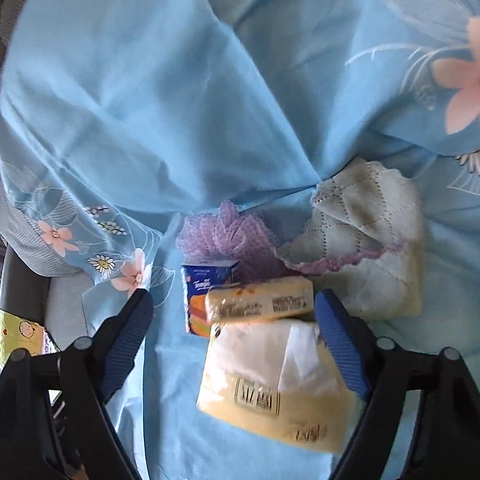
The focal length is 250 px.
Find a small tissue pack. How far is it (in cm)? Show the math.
Pixel: (260, 305)
Edge pixels: (256, 282), (262, 321)
Span in the image = √((262 − 256)² + (321 − 282)²) = 39 px
True span ≈ 2.7 cm
Depth = focal length × true span ÷ span in the image = 250 × 2.7 ÷ 39 = 17.3 cm
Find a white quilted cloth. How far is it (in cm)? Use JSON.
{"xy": [362, 245], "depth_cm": 17.2}
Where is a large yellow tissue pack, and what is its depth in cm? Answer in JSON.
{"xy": [276, 385], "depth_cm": 13.3}
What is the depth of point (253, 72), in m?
0.125
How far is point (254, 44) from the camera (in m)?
0.110
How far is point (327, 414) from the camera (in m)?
0.112
